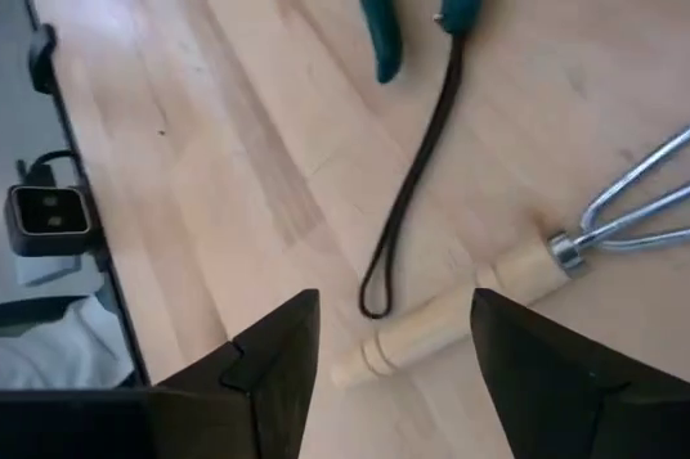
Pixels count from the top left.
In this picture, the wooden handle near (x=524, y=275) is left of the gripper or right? right
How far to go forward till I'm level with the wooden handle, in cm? 2.5
